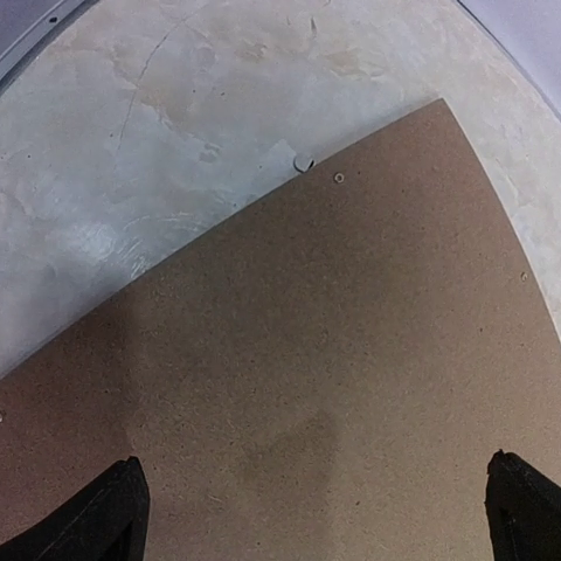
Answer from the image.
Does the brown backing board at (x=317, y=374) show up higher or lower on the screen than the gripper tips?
higher
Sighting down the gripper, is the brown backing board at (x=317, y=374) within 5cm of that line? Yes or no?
yes
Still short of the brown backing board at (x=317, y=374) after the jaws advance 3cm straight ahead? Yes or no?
yes
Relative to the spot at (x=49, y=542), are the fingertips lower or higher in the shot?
higher
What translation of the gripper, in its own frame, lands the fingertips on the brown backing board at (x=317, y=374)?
right 0.2cm, down 2.1cm and forward 7.1cm
